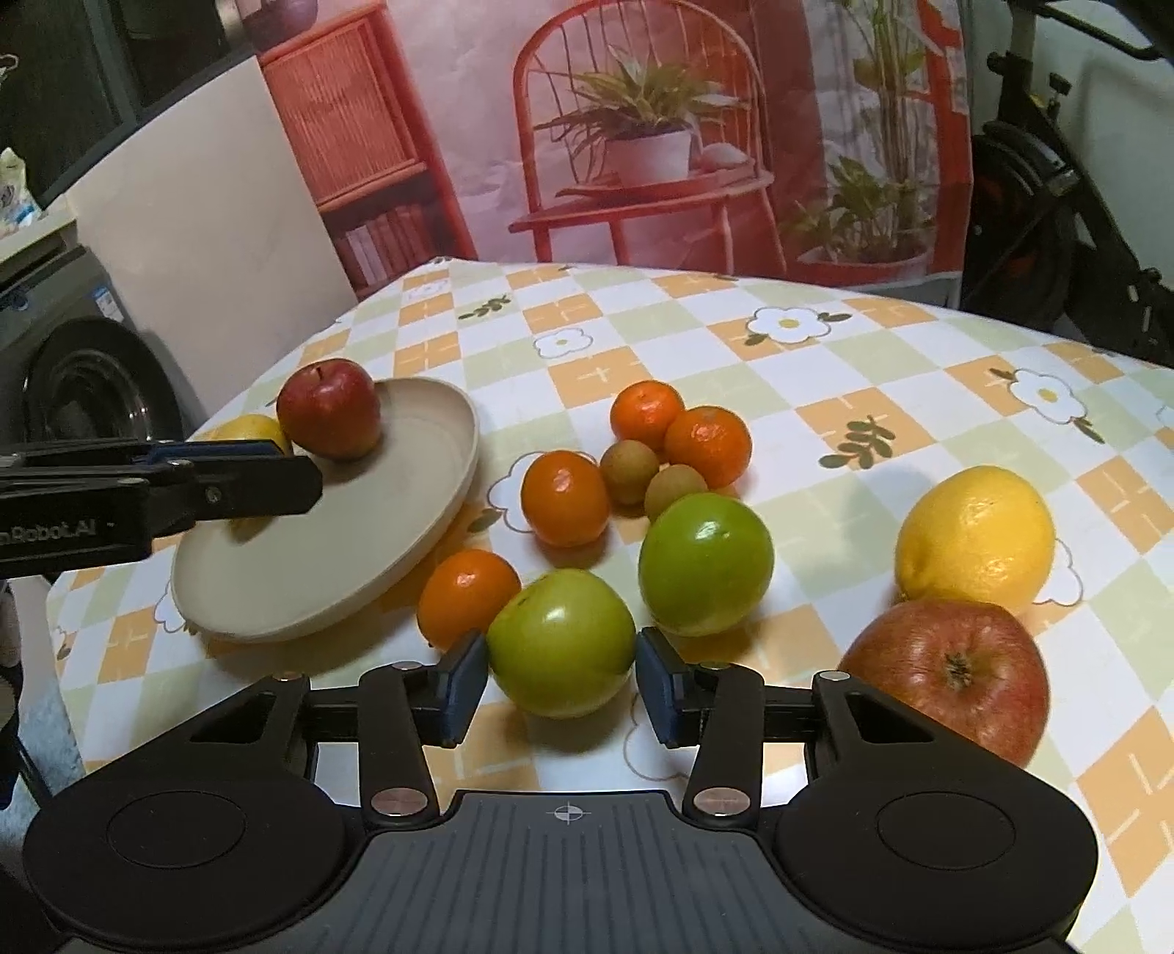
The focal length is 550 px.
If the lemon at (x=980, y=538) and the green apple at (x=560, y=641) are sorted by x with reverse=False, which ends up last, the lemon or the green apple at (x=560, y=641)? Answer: the lemon
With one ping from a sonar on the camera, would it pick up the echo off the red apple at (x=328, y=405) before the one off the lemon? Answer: no
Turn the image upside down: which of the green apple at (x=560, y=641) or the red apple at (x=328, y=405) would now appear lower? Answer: the red apple
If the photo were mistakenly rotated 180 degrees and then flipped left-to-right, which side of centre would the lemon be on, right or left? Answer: right
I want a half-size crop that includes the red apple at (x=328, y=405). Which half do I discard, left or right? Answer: right
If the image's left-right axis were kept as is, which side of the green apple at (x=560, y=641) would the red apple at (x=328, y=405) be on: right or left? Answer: left
